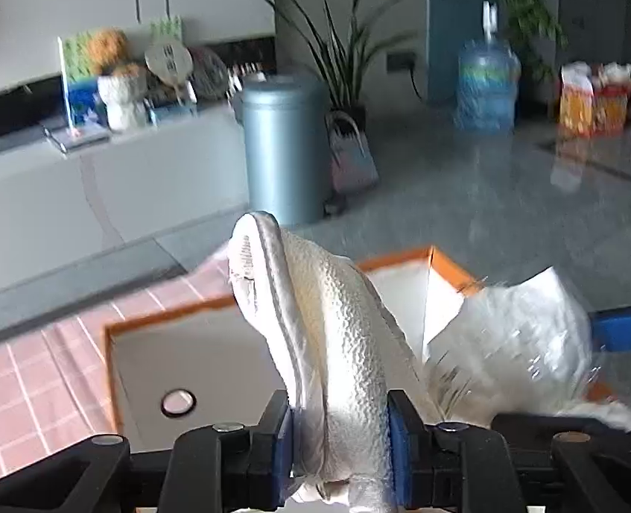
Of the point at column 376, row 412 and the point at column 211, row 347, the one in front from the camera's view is the point at column 376, row 412.
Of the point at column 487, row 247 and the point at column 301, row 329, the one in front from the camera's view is the point at column 301, row 329.
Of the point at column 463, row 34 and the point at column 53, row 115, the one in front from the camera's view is the point at column 53, row 115.
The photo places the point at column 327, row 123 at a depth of 1.51 metres.
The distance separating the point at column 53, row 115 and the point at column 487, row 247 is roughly 1.29 metres.
